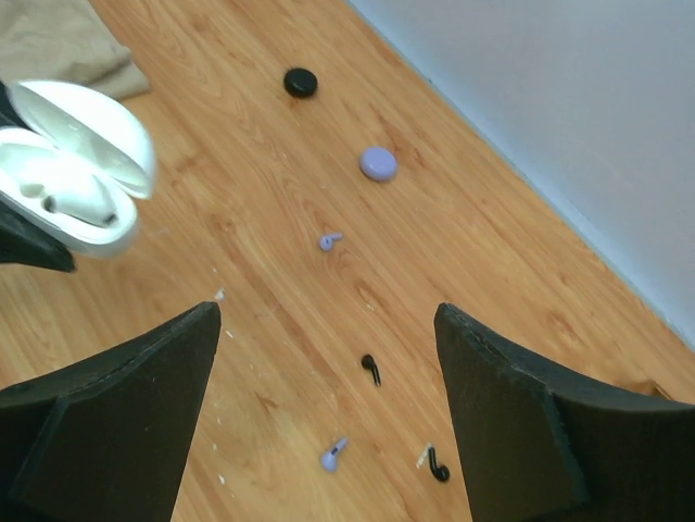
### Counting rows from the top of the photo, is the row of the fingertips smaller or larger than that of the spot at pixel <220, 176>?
larger

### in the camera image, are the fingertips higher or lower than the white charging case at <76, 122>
lower

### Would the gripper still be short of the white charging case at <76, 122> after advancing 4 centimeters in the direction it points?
no

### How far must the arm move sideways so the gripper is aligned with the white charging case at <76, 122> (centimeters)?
7.1 centimeters left

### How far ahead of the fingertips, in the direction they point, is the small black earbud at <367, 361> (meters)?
0.115 meters

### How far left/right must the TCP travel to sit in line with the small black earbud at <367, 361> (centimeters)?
3.0 centimeters right

